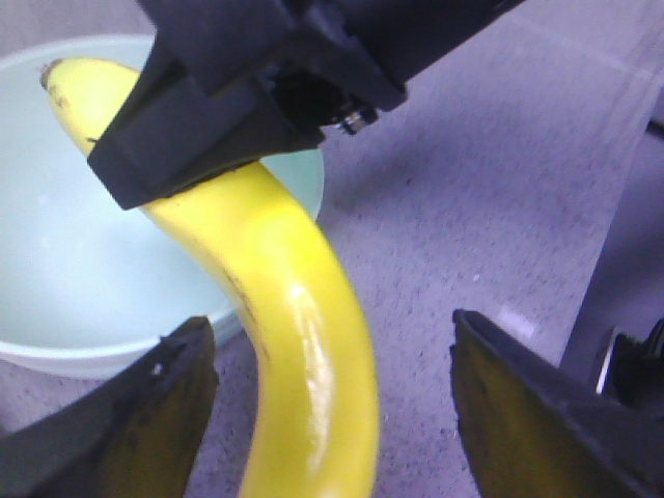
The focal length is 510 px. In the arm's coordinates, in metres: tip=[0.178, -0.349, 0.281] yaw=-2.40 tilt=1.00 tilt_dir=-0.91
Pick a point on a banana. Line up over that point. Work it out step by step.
Banana: pixel (302, 312)
Where the gripper would land: (314, 412)
Error right in the picture ≈ -0.005 m
Error up in the picture ≈ 0.027 m
Picture right, in the arm's axes = (cos(yaw), sin(yaw)) = (cos(-2.40), sin(-2.40)) = (-0.737, -0.675)
Picture up, in the arm's axes = (-sin(yaw), cos(yaw)) = (0.675, -0.737)
Move = error right · picture right + error up · picture up = -0.005 · (-0.737, -0.675) + 0.027 · (0.675, -0.737) = (0.022, -0.017) m
Target = tip + move = (0.178, -0.349) + (0.022, -0.017) = (0.200, -0.366) m
Distance to move = √(0.022² + (-0.017)²) = 0.028 m
Lined up to begin with (within 0.02 m)? 0.028 ≥ 0.02, so no
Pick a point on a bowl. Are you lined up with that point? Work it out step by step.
Bowl: pixel (62, 250)
Where the gripper would land: (314, 412)
Error right in the picture ≈ -0.132 m
Error up in the picture ≈ 0.121 m
Picture right, in the arm's axes = (cos(yaw), sin(yaw)) = (cos(-2.40), sin(-2.40)) = (-0.737, -0.675)
Picture up, in the arm's axes = (-sin(yaw), cos(yaw)) = (0.675, -0.737)
Move = error right · picture right + error up · picture up = -0.132 · (-0.737, -0.675) + 0.121 · (0.675, -0.737) = (0.179, 0.000) m
Target = tip + move = (0.178, -0.349) + (0.179, 0.000) = (0.357, -0.349) m
Distance to move = √(0.179² + 0.000²) = 0.179 m
Lined up (within 0.02 m)? 0.179 ≥ 0.02, so no
